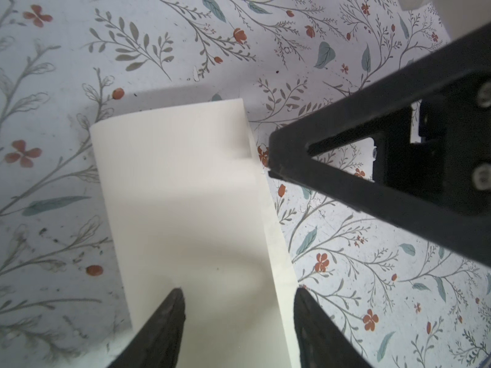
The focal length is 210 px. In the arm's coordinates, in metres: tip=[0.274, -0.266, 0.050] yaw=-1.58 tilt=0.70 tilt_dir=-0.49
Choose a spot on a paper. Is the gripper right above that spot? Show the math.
Paper: at (179, 169)
Going straight down, the gripper lands at: (210, 273)
Error right in the image ≈ -0.025 m
Error up in the image ≈ 0.060 m
Image right, in the arm's axes = (cos(yaw), sin(yaw)) = (cos(-1.58), sin(-1.58)) = (-0.009, -1.000)
Image up, in the arm's axes = (-sin(yaw), cos(yaw)) = (1.000, -0.009)
Move = error right * image right + error up * image up = -0.025 * (-0.009, -1.000) + 0.060 * (1.000, -0.009) = (0.060, 0.024) m
Goal = tip + move = (0.274, -0.266) + (0.060, 0.024) = (0.334, -0.242) m
Distance to move = sqrt(0.060^2 + 0.024^2) = 0.065 m
Lined up (within 0.02 m)? 0.065 >= 0.02, so no
